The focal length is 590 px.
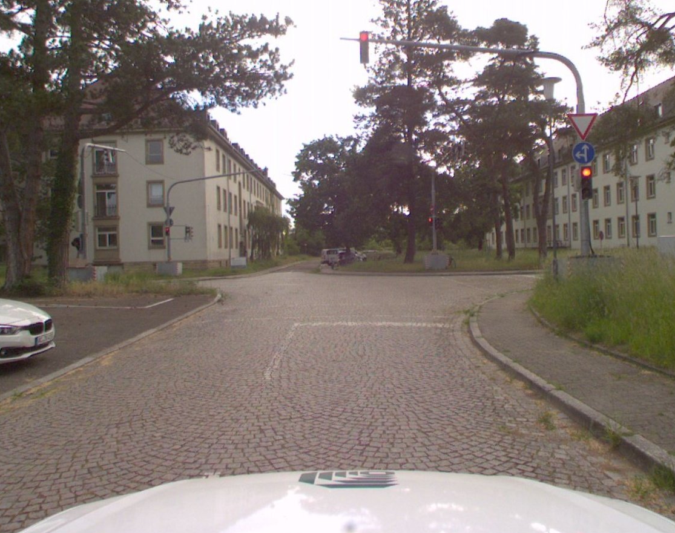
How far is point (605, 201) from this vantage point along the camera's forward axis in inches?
2502

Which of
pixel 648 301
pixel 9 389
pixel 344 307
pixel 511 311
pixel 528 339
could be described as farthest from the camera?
pixel 344 307

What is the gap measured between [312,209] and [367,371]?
5032cm

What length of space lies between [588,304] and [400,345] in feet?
10.1

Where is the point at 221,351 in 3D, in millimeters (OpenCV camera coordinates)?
(-1837, 1321, 9291)

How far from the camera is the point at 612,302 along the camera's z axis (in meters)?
9.06

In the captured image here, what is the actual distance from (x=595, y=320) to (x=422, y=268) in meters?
28.8

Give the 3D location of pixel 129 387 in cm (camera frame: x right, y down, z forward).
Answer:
(-250, 142, 708)

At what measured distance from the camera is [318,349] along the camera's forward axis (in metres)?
9.23

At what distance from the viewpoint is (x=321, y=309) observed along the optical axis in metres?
15.5

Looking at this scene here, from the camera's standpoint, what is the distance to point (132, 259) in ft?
160

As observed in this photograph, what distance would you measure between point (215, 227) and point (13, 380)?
44.7m

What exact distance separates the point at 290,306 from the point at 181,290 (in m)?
6.09

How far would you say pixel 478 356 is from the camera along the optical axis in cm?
858

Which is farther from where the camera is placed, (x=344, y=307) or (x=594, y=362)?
(x=344, y=307)

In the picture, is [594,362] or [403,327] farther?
[403,327]

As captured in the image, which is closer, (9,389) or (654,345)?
(654,345)

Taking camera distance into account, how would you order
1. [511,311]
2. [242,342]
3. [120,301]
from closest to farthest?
[242,342], [511,311], [120,301]

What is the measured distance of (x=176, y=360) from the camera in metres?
8.83

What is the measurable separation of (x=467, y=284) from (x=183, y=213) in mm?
30603

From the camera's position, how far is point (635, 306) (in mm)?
8417

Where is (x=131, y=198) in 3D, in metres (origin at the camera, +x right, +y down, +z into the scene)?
(-17.15, -5.66, 48.68)

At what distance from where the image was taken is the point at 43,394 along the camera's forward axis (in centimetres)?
723
